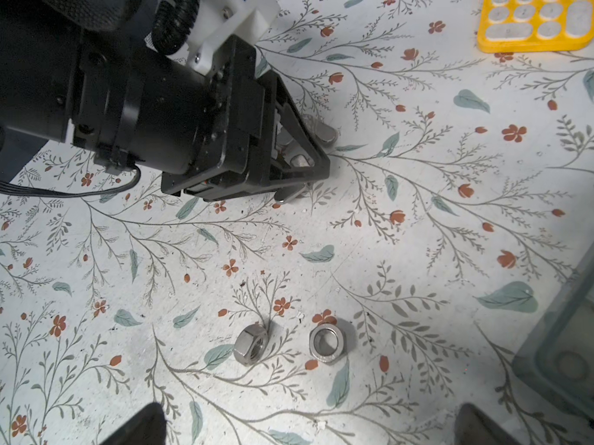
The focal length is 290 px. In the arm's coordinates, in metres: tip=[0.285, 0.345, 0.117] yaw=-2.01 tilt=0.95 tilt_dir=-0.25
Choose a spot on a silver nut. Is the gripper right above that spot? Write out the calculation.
Silver nut: at (249, 347)
Going straight down, the gripper lands at: (349, 412)
Offset right in the picture ≈ -0.060 m
Offset up in the picture ≈ 0.037 m
Picture right, in the arm's axes = (cos(yaw), sin(yaw)) = (cos(-2.01), sin(-2.01)) = (-0.425, -0.905)
Picture up, in the arm's axes = (-sin(yaw), cos(yaw)) = (0.905, -0.425)
Move = offset right × picture right + offset up × picture up = -0.060 × (-0.425, -0.905) + 0.037 × (0.905, -0.425) = (0.059, 0.039) m
Goal = tip + move = (0.285, 0.345) + (0.059, 0.039) = (0.344, 0.384) m
Distance to move = √(0.059² + 0.039²) = 0.071 m
Lined up (within 0.02 m)? 0.071 ≥ 0.02, so no
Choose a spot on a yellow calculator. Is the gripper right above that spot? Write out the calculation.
Yellow calculator: at (523, 26)
Going straight down, the gripper lands at: (349, 412)
Offset right in the picture ≈ 0.171 m
Offset up in the picture ≈ 0.275 m
Picture right, in the arm's axes = (cos(yaw), sin(yaw)) = (cos(-2.01), sin(-2.01)) = (-0.425, -0.905)
Picture up, in the arm's axes = (-sin(yaw), cos(yaw)) = (0.905, -0.425)
Move = offset right × picture right + offset up × picture up = 0.171 × (-0.425, -0.905) + 0.275 × (0.905, -0.425) = (0.176, -0.272) m
Goal = tip + move = (0.285, 0.345) + (0.176, -0.272) = (0.461, 0.073) m
Distance to move = √(0.176² + (-0.272)²) = 0.324 m
Lined up (within 0.02 m)? 0.324 ≥ 0.02, so no
